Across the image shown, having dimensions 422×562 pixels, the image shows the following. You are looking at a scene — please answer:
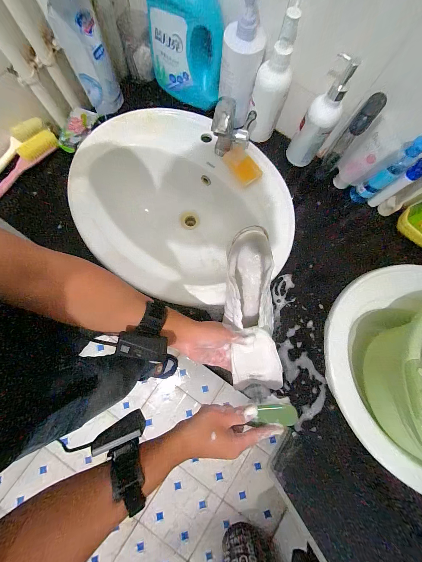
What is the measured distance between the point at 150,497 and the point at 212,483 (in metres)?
0.298

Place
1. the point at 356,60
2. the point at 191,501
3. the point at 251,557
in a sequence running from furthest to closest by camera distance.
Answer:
the point at 191,501 → the point at 251,557 → the point at 356,60

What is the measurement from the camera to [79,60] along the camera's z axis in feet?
1.409

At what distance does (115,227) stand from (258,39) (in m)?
0.464

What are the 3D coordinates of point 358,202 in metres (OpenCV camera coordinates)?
(0.356, -0.189, 0.511)

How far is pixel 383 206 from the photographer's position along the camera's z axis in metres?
0.499

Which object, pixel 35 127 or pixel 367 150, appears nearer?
pixel 367 150

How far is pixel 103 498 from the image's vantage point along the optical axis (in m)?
0.256

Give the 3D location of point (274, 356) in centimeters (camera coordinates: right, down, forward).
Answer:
(11.2, 13.4, 37.6)

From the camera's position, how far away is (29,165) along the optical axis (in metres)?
0.483

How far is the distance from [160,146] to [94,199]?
0.677 feet

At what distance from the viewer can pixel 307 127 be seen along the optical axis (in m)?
0.436

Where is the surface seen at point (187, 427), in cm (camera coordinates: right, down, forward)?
(-3.4, 21.4, 30.8)

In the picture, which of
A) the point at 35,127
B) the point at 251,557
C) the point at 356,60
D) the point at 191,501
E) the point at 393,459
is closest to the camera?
the point at 356,60

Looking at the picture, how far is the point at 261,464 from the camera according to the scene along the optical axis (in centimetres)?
103.9

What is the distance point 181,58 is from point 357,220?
0.537 metres

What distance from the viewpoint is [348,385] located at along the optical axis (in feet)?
1.433

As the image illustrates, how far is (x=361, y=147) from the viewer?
1.419 ft

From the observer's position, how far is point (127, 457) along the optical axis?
0.931 ft

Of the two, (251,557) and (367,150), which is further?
(251,557)

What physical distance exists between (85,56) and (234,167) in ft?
1.197

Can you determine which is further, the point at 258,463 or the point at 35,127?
the point at 258,463

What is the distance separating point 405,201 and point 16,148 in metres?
0.864
